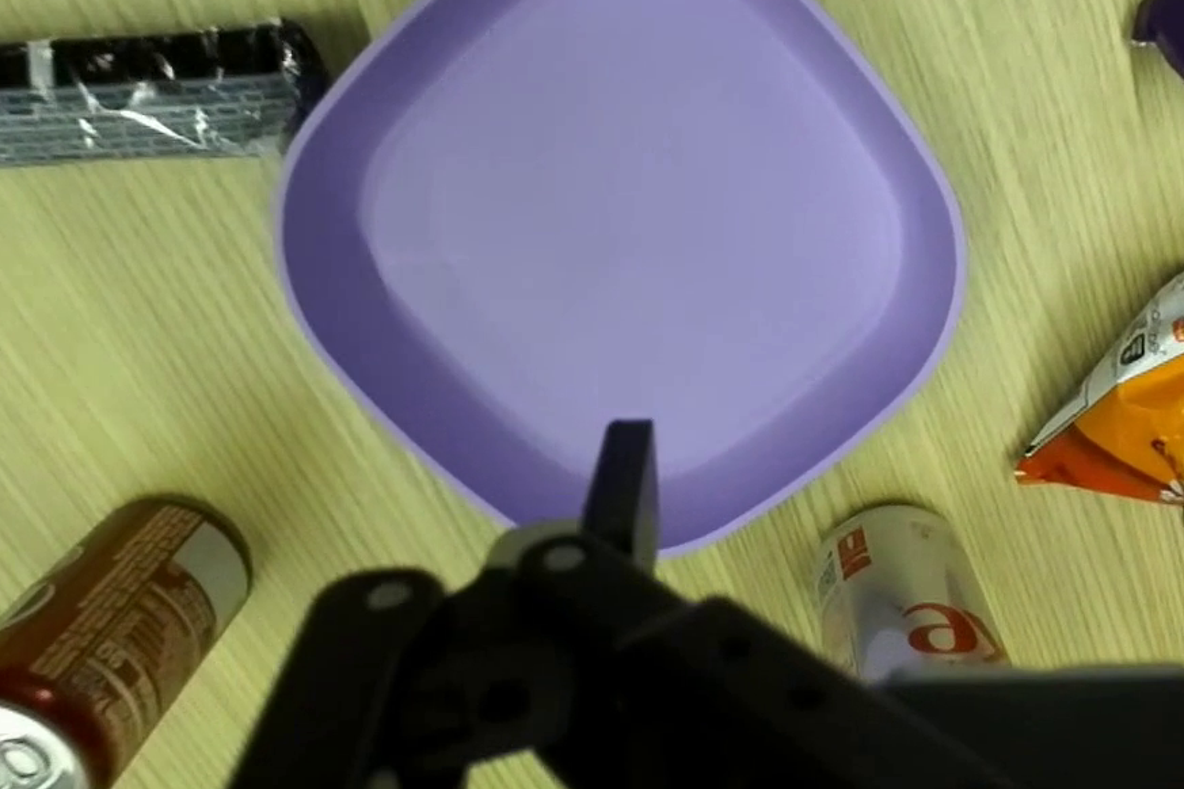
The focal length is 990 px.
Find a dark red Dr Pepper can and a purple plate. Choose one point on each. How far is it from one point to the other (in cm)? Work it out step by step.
Dark red Dr Pepper can: at (92, 651), depth ~ 28.4 cm
Purple plate: at (635, 217), depth ~ 31.9 cm
Offset in the image plane ~ 19.9 cm
Depth offset = 31.9 - 28.4 = 3.5 cm
Distance = sqrt(offset in the image plane**2 + depth offset**2) = sqrt(19.9**2 + 3.5**2) = 20.2 cm
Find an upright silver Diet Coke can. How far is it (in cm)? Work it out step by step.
Position in the image: (898, 584)
Edge pixels: (816, 600), (977, 581)
Size in pixels = sqrt((977 - 816)**2 + (600 - 581)**2) = 162 px
Physical size ~ 5.4 cm
Depth = focal length * physical size / size in pixels = 990 * 5.4 / 162 = 33.0 cm
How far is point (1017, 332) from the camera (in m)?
0.337
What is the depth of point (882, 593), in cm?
30.9
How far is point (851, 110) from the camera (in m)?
0.301
